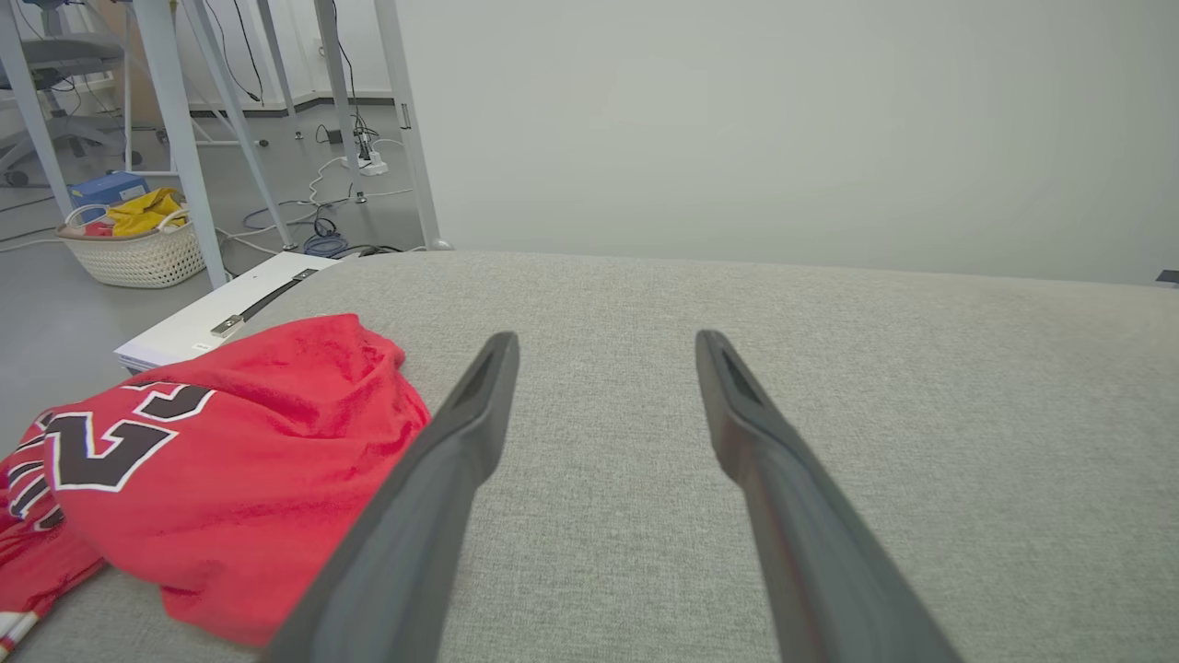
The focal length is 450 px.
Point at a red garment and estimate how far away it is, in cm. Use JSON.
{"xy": [223, 461], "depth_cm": 21.5}
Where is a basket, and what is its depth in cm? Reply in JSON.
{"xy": [153, 259], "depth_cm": 103.8}
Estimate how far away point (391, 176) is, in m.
1.767
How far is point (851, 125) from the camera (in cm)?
57.6
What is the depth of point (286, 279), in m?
0.793
